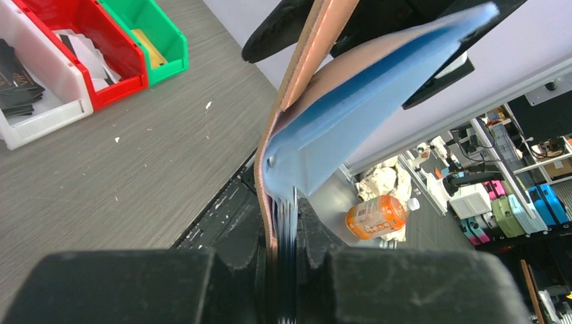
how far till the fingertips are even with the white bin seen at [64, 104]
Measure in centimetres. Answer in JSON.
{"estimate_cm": 25.1}

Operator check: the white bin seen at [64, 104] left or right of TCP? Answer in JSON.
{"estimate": "left"}

